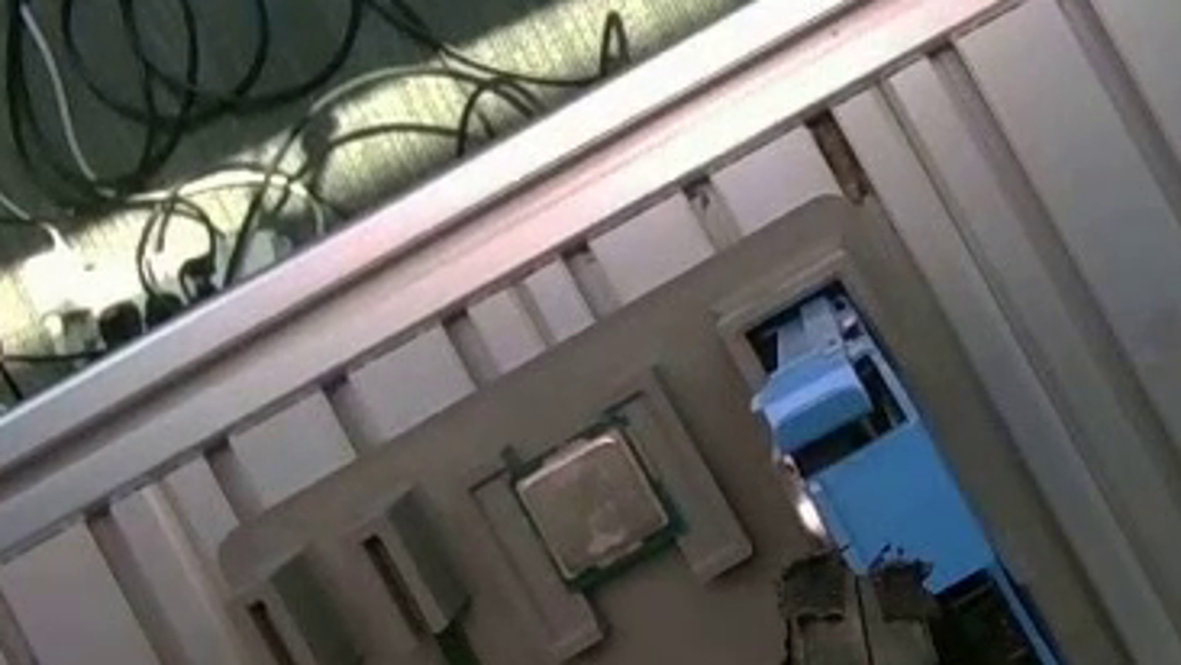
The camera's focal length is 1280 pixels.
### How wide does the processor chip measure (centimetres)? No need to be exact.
3 cm

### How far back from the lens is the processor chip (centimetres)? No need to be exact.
34 cm

